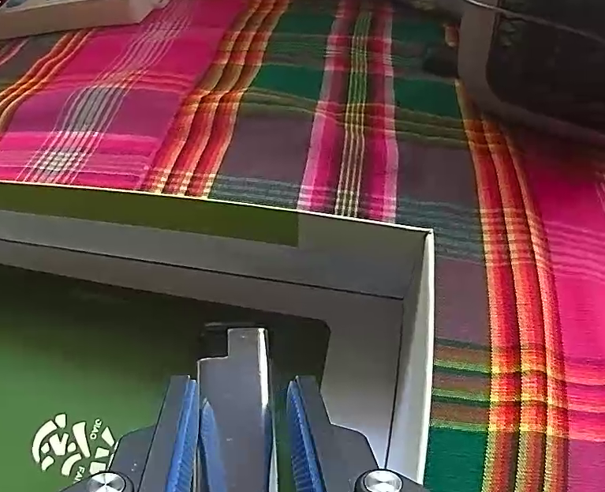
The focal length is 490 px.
Estimate the camera's range to the lighter located at (241,451). I need it in metres. around 0.116 m
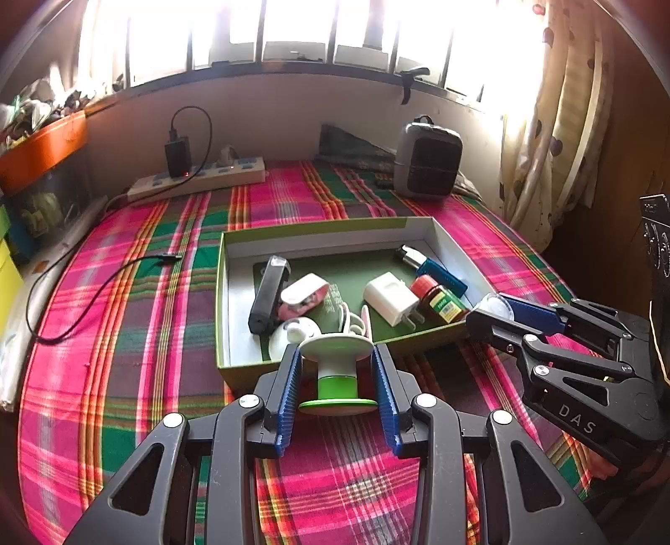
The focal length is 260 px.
Estimate the camera's range to the spot at (287,183). I need it in metres. around 0.408 m
